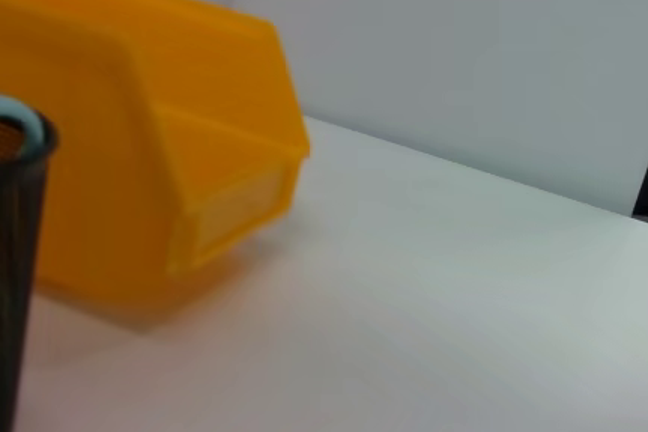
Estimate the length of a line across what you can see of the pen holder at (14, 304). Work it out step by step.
Actual size ≈ 10.4 cm
Edges: (14, 100), (14, 425)
Apparent size = 425 - 100 = 325 px
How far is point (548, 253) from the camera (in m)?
0.632
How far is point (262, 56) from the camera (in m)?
0.481
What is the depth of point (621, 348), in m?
0.508
